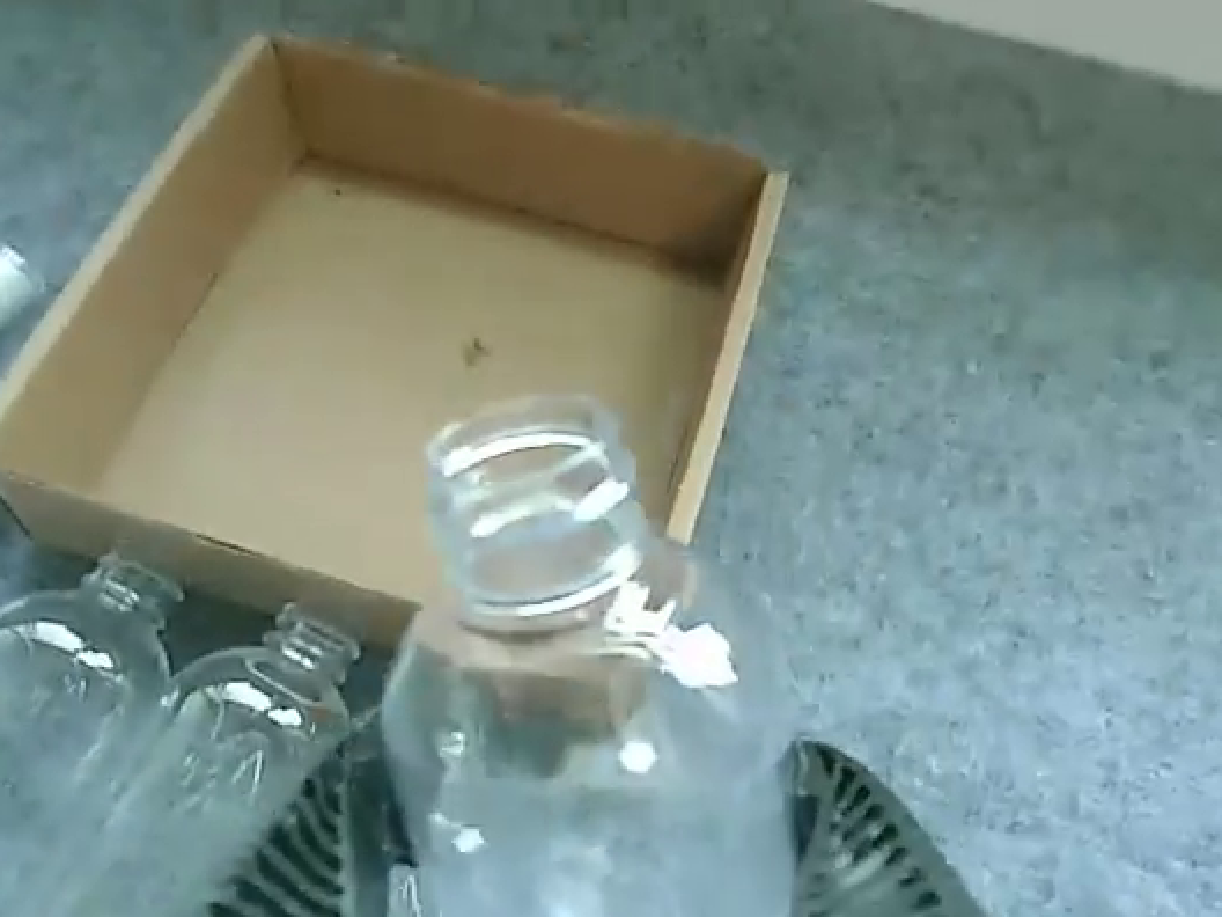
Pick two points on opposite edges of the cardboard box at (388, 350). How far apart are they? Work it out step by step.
Physical size ~ 15.2 cm
Edge pixels: (82, 267), (719, 440)
Size in pixels = sqrt((719 - 82)**2 + (440 - 267)**2) = 660 px
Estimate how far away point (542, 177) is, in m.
0.307
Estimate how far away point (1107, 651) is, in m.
0.272
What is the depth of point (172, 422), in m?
0.271
